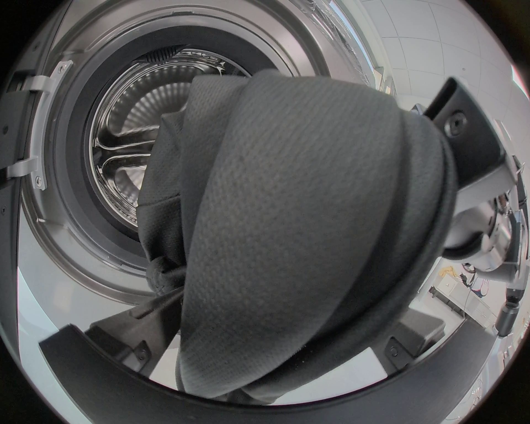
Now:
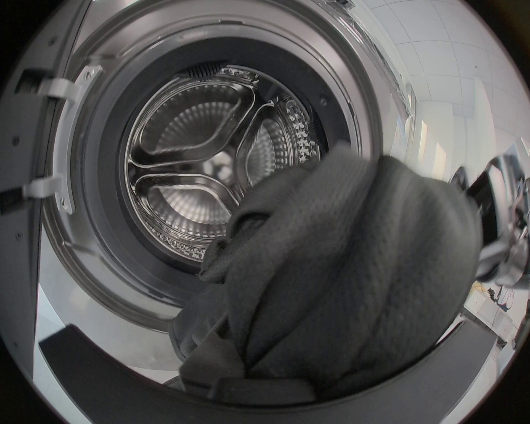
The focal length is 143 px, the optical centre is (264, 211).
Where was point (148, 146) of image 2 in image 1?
[115, 129]
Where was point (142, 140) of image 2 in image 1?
[109, 123]
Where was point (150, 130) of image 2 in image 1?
[117, 112]
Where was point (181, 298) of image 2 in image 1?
[141, 266]
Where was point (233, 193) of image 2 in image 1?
hidden
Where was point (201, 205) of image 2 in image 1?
hidden
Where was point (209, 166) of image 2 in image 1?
hidden
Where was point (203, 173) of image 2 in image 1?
hidden
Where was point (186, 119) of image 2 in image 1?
[153, 99]
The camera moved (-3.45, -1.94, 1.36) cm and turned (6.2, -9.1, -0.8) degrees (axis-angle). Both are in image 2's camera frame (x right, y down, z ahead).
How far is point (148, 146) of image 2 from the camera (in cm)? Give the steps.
Match in image 1: (115, 129)
Lens distortion: too large to triangulate
Estimated depth ≈ 28.8 cm
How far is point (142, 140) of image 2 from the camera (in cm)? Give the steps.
Match in image 1: (109, 123)
Lens distortion: too large to triangulate
Estimated depth ≈ 27.5 cm
